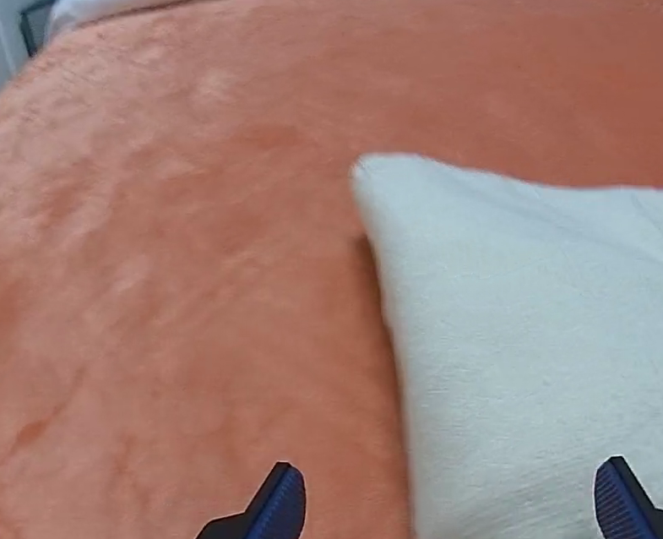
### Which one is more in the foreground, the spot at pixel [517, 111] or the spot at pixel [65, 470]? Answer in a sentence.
Depth-wise, of the spot at pixel [517, 111] and the spot at pixel [65, 470], the nearer is the spot at pixel [65, 470].

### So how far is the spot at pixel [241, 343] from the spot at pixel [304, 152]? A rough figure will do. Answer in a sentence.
The 3D distance between the spot at pixel [241, 343] and the spot at pixel [304, 152] comes to 0.19 m.

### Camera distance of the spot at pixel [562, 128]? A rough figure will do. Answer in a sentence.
The photo places the spot at pixel [562, 128] at a depth of 0.41 m.

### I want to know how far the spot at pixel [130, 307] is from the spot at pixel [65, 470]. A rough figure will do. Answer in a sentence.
The real-world distance between the spot at pixel [130, 307] and the spot at pixel [65, 470] is approximately 0.11 m.

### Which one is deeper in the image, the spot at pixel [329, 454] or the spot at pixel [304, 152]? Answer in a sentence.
Given the spot at pixel [304, 152] and the spot at pixel [329, 454], the farther one from the lens is the spot at pixel [304, 152].

